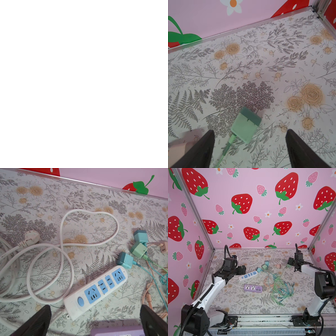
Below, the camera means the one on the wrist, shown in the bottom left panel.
What distance separates the mint plug seen at 139,249 from the white power strip seen at 95,293 in cm?
around 19.5 cm
Could you tell me whether the teal plug seen at 125,260 would fit into a gap 2 cm wide?
nope
Which would the camera see as farther away: the teal plug seen at 125,260 or the white power strip seen at 95,293?
the teal plug
